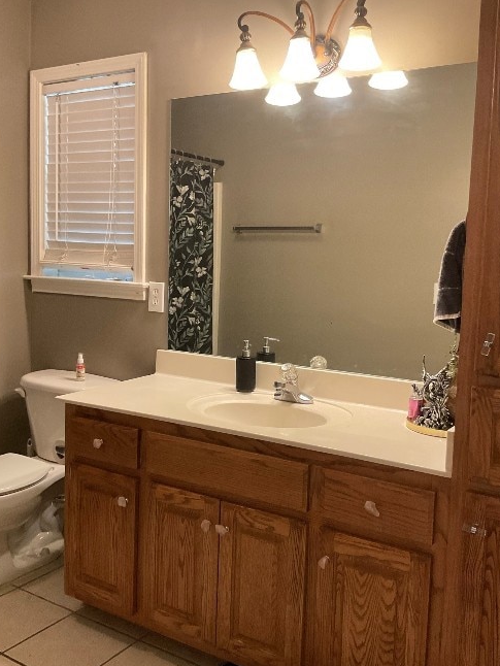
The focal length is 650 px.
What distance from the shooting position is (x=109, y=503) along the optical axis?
84.8 inches

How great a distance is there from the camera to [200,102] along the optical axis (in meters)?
2.46

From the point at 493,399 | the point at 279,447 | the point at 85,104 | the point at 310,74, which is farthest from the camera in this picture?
the point at 85,104

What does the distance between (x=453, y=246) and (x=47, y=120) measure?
80.2 inches

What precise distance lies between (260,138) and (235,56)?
1.03ft

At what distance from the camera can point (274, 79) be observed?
229 centimetres

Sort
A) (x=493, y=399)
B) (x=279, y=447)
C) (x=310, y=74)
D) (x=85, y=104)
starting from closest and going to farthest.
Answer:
(x=493, y=399) < (x=279, y=447) < (x=310, y=74) < (x=85, y=104)

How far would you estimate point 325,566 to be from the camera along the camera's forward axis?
5.72ft

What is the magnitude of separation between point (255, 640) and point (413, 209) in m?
1.40

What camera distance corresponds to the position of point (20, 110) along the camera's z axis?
292 centimetres

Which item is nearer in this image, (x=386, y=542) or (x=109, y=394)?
(x=386, y=542)

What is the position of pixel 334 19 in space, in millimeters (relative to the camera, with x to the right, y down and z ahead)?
(276, -1023, 2089)

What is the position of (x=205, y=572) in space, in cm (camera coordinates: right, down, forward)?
(-13, 72, 196)

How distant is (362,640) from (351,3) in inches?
75.6

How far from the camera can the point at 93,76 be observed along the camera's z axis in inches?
108

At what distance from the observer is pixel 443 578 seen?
1.57 m

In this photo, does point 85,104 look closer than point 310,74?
No

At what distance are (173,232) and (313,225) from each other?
0.62 metres

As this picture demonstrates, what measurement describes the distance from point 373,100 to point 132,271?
1193 mm

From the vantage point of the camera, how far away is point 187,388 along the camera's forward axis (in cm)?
240

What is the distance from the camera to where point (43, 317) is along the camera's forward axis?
9.93 ft

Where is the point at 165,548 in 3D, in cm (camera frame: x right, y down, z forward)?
(-27, 68, 204)

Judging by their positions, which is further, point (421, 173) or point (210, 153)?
point (210, 153)
